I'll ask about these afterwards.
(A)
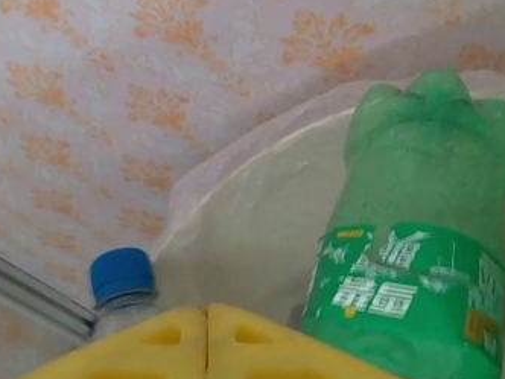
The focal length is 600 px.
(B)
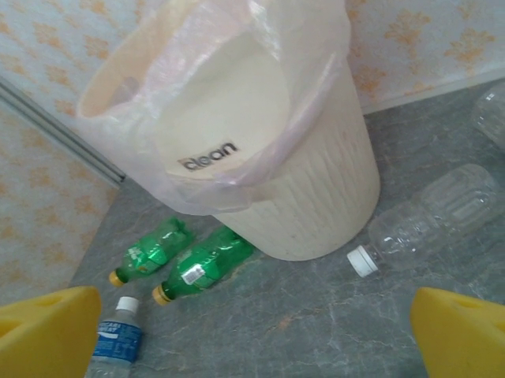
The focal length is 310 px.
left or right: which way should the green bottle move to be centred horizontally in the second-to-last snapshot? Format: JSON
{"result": "left"}

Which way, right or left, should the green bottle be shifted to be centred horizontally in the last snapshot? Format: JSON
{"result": "right"}

